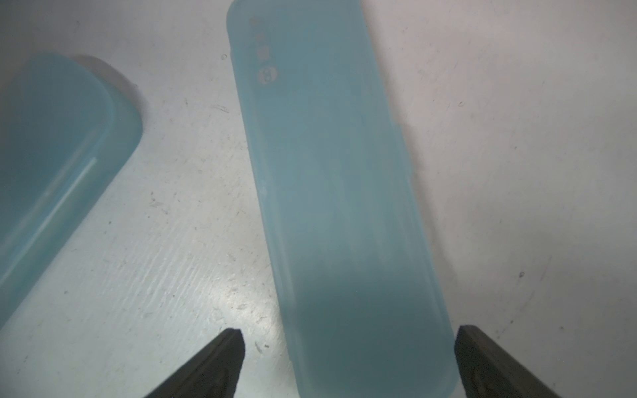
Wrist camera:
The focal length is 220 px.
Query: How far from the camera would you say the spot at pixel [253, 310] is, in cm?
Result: ~12.2 cm.
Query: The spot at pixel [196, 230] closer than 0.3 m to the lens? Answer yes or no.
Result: Yes.
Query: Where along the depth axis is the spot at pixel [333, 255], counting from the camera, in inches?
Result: ~4.7 in.
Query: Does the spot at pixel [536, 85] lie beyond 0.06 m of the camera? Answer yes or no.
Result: Yes.
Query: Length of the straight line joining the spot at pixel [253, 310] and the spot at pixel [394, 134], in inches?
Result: ~4.7 in.
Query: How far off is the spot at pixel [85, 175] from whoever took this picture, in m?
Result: ~0.131 m.
